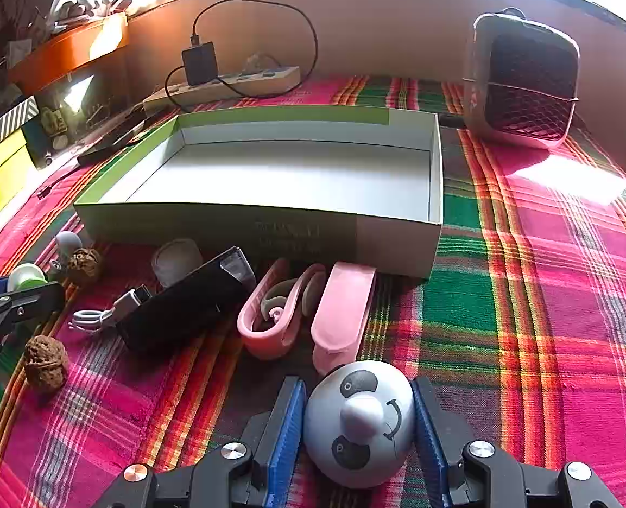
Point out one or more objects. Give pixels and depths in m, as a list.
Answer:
- pink case (342, 313): 0.120 m

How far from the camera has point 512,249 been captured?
168mm

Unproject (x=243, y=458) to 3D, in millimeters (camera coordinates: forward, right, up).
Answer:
(68, -18, -48)

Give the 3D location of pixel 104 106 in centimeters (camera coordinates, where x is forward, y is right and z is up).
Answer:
(52.2, -41.6, 30.4)

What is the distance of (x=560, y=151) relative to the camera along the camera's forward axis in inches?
11.00

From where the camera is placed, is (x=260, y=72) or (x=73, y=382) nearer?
(x=73, y=382)

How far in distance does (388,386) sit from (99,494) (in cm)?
13.0

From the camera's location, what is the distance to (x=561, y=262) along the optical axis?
0.159m

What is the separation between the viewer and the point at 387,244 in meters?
0.152

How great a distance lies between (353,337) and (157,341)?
0.084 m

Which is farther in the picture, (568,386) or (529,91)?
(529,91)

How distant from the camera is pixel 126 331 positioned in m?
0.123

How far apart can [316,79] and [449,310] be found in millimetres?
454

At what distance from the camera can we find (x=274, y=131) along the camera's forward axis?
0.284m

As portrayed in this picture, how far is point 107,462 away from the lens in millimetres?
103

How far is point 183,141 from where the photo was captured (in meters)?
0.312

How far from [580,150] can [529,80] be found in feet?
0.463

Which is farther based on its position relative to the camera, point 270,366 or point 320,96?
point 320,96
